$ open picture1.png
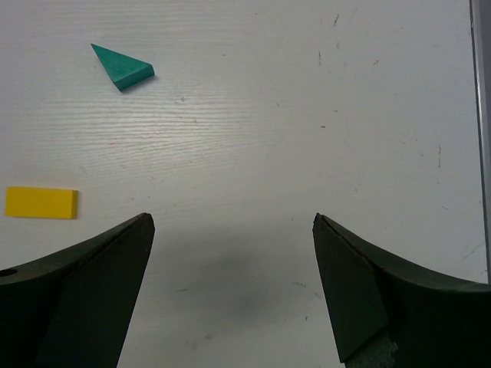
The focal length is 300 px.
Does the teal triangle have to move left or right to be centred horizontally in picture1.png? Right
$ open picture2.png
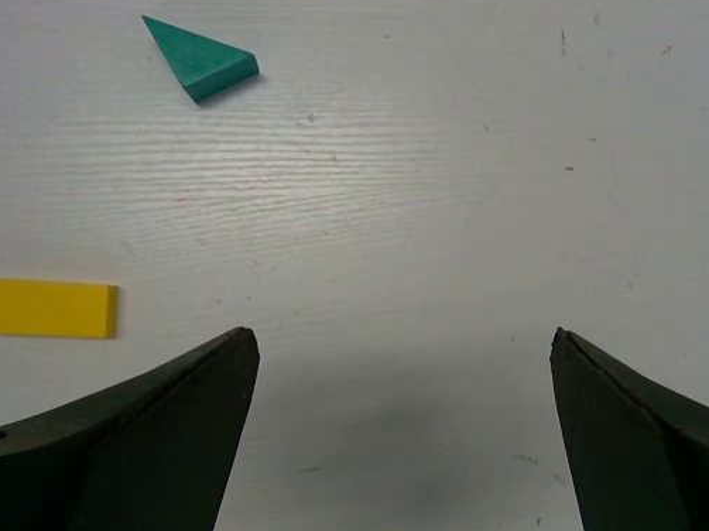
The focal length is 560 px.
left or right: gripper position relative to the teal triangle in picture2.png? Right
